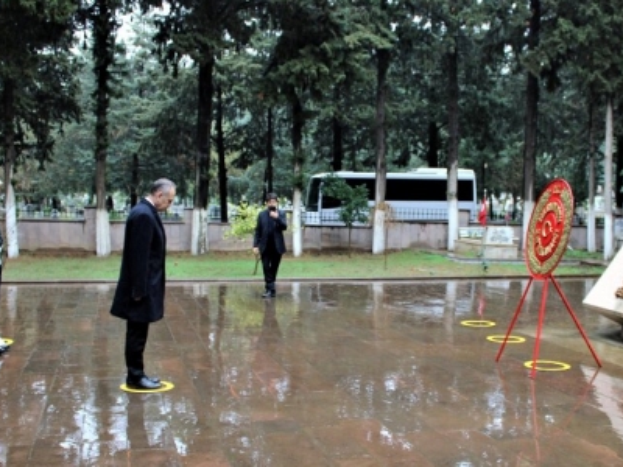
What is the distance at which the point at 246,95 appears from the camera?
30251 mm

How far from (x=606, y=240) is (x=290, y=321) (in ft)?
55.2

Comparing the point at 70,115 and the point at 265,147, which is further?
the point at 265,147

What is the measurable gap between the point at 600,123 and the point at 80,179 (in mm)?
25855

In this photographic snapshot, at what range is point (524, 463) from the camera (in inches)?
195

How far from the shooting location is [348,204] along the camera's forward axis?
84.3 feet

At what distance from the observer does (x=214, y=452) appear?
5219mm

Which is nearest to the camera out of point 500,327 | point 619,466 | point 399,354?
point 619,466

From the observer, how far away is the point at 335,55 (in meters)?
22.2

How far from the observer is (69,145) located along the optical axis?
1591 inches

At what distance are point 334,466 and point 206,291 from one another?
9952 mm

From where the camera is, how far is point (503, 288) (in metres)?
15.9

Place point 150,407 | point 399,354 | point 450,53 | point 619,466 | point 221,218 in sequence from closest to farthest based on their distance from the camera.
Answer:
point 619,466 → point 150,407 → point 399,354 → point 450,53 → point 221,218

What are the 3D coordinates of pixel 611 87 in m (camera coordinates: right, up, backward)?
(8.88, 4.32, -22.72)

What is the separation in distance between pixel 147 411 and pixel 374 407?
5.90ft

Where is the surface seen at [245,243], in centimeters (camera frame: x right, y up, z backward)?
(-208, -32, -2504)

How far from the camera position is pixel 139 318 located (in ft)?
22.3

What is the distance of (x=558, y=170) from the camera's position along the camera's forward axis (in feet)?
131

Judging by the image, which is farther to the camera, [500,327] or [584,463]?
[500,327]

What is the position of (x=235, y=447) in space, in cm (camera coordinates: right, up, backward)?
(-50, -144, -531)

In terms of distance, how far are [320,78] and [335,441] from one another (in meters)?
17.7

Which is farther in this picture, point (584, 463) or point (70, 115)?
point (70, 115)

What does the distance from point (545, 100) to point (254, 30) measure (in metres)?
16.6
